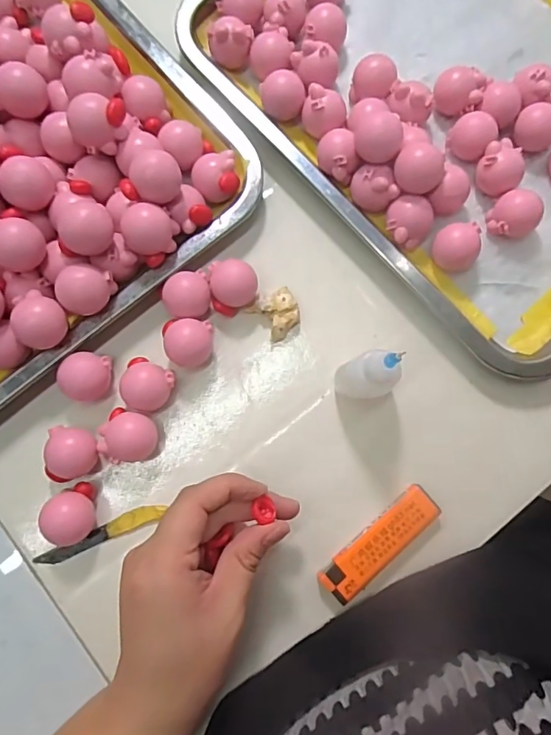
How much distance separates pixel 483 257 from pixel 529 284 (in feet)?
0.12

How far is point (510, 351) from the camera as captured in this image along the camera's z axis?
31.7cm

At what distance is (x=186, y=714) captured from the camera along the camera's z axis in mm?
224

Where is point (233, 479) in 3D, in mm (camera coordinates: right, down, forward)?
(-21, 56, 246)

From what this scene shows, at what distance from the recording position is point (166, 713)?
8.62 inches

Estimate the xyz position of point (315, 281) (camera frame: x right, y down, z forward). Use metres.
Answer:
(0.027, -0.057, 0.327)

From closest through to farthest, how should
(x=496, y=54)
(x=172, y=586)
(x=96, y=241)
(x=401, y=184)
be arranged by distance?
1. (x=172, y=586)
2. (x=96, y=241)
3. (x=401, y=184)
4. (x=496, y=54)

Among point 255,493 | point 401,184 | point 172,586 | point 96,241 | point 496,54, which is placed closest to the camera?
point 172,586

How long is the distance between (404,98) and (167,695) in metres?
0.36

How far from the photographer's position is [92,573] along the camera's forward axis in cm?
29.3

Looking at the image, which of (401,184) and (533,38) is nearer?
(401,184)

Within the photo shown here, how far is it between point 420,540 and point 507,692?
0.323 feet

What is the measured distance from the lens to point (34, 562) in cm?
29.2

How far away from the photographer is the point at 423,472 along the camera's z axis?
0.31m

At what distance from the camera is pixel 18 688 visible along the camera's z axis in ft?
0.94

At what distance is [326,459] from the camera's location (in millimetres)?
308

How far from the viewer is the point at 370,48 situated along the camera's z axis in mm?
355

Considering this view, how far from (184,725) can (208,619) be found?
1.94 inches

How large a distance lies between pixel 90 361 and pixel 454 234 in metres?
0.24

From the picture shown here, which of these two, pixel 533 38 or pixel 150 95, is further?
pixel 533 38

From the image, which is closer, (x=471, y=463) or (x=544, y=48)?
(x=471, y=463)

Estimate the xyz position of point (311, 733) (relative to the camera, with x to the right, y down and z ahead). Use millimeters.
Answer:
(17, 167, 224)

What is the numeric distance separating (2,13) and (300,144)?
21.9 centimetres
